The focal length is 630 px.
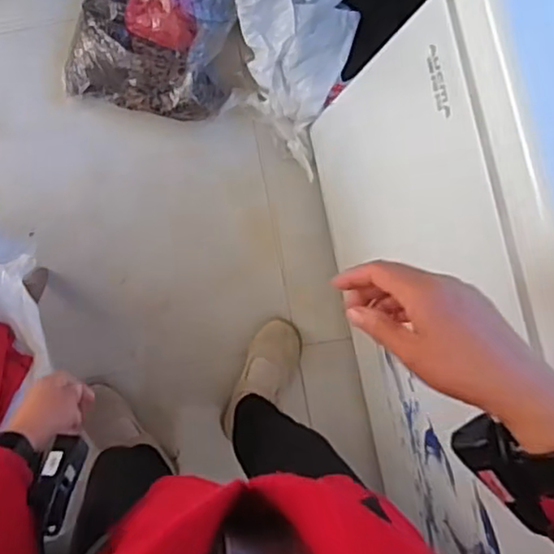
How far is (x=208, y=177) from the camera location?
1.408m

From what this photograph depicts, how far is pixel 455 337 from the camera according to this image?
45.8 centimetres

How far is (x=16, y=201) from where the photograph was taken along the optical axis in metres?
1.294

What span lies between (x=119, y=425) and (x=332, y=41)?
0.839 metres

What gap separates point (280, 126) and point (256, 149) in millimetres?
135

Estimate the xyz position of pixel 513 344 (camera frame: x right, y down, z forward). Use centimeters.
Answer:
(14.5, 3.8, 46.2)

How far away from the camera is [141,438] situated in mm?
1268

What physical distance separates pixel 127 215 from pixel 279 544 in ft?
3.688

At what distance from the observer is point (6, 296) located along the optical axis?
873 millimetres

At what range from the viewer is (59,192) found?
4.248 feet

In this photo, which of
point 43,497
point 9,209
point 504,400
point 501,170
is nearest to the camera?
point 504,400

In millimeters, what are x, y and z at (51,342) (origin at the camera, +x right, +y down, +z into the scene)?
(-483, 138, 1322)

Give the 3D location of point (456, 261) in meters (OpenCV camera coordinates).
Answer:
(0.284, -0.037, 1.149)

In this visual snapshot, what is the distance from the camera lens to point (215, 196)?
4.693ft

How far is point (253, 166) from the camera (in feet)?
4.654

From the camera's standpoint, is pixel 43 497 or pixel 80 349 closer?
pixel 43 497

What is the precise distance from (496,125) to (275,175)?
0.765m

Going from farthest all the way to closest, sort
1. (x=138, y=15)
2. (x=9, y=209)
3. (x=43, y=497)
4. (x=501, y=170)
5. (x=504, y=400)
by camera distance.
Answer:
(x=9, y=209), (x=138, y=15), (x=501, y=170), (x=43, y=497), (x=504, y=400)

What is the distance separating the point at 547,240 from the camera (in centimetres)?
58.1

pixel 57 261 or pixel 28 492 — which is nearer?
pixel 28 492

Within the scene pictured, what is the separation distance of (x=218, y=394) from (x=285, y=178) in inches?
20.97

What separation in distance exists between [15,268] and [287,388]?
0.661 m
